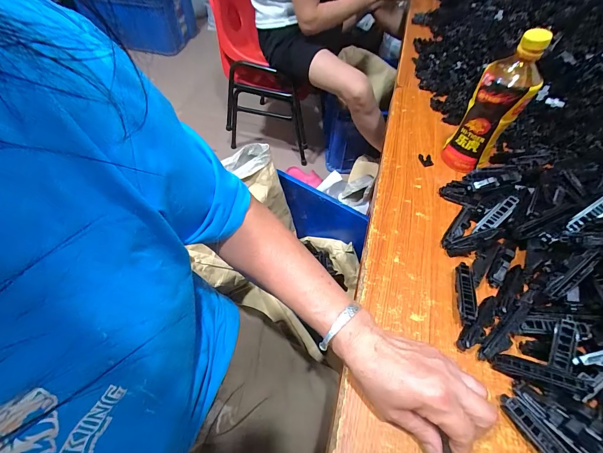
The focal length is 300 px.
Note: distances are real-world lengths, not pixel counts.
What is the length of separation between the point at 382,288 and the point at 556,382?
18.7 centimetres

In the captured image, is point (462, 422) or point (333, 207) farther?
point (333, 207)

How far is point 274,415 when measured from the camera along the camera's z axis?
39.4cm

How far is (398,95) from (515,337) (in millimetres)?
497

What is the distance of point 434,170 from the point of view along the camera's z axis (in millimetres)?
503

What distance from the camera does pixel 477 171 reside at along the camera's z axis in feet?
1.61

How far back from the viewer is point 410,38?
79.5 centimetres

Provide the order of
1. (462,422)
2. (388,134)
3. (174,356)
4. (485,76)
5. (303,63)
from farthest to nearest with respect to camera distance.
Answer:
(303,63)
(388,134)
(485,76)
(174,356)
(462,422)

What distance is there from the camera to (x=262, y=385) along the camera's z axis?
397 millimetres

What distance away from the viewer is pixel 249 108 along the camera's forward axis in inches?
48.73

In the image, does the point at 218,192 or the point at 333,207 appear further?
the point at 333,207

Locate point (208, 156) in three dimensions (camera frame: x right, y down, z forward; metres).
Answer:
(-0.097, -0.073, 0.310)

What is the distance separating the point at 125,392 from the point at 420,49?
0.86m

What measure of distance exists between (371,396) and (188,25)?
251.0 cm

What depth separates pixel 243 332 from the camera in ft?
1.46

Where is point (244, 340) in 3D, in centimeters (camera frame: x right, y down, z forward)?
(-8.2, 16.5, 43.2)

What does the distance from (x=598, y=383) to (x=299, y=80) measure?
41.86 inches

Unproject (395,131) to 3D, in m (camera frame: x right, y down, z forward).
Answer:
(0.178, -0.180, 0.565)

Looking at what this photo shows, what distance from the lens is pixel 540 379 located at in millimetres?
302

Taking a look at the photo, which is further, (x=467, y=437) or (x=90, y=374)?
(x=467, y=437)

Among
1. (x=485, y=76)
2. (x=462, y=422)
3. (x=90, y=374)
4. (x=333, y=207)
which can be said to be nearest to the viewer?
(x=90, y=374)

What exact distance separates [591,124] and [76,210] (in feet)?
2.36

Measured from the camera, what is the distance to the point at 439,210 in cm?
45.7
